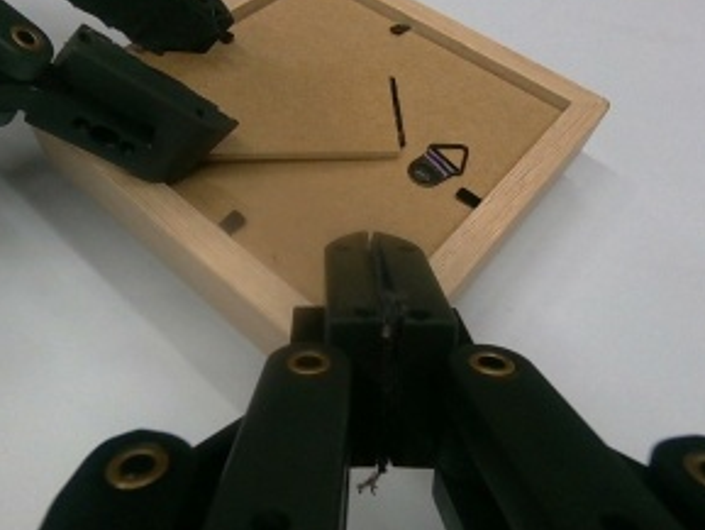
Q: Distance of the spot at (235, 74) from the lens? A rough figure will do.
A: Somewhere near 15cm.
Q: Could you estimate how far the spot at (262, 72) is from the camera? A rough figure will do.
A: I'd estimate 16cm.
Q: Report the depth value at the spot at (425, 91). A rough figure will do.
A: The camera is 16cm from the spot at (425, 91).
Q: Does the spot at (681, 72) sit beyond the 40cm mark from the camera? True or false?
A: false
